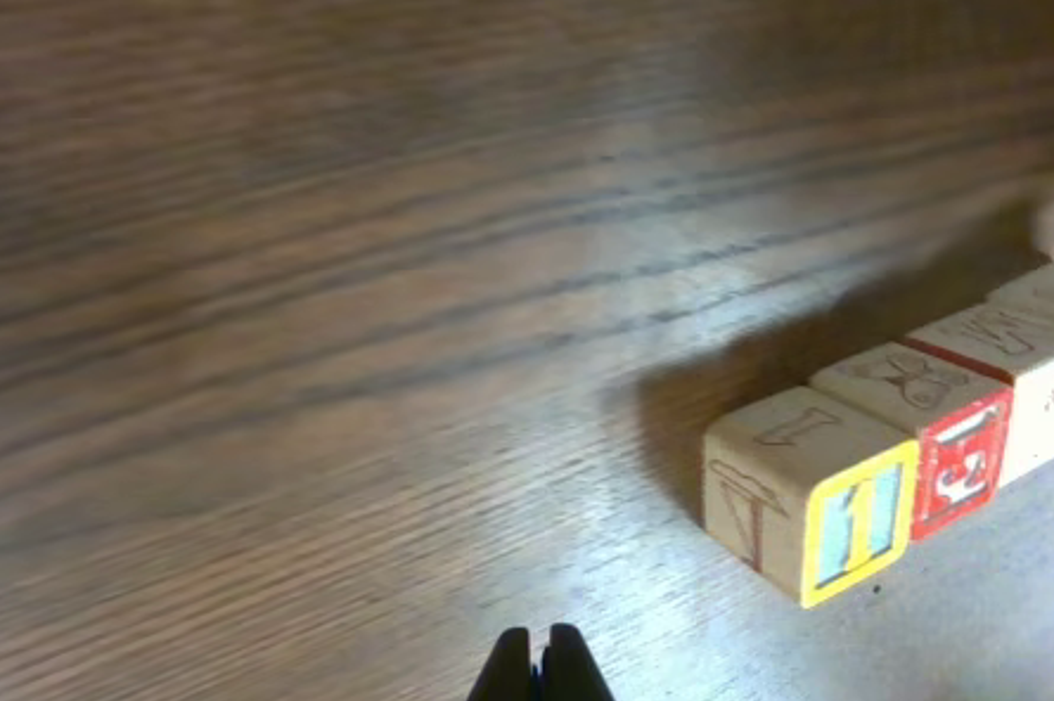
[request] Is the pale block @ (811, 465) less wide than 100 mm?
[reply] yes
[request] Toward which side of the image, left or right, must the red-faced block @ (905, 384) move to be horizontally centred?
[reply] left
